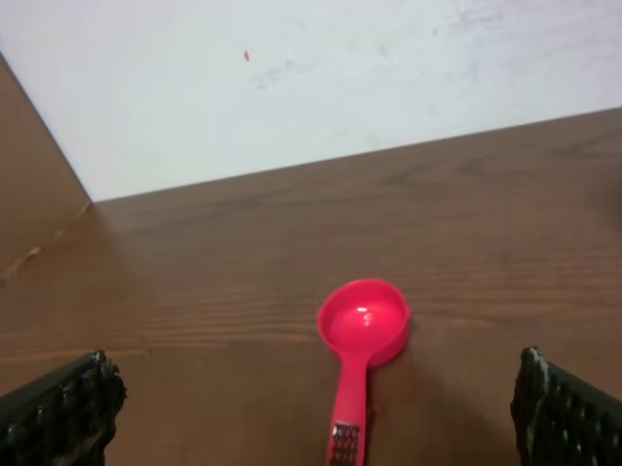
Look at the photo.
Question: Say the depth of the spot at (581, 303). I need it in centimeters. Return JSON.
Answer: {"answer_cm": 29.1}

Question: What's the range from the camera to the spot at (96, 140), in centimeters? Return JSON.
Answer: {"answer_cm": 67.3}

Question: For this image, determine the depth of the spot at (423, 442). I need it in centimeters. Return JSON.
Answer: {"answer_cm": 24.1}

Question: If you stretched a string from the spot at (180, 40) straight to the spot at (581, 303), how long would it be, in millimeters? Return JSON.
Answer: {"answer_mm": 555}

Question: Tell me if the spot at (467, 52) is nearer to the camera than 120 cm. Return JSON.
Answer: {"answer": true}

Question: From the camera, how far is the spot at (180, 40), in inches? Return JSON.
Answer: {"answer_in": 22.4}

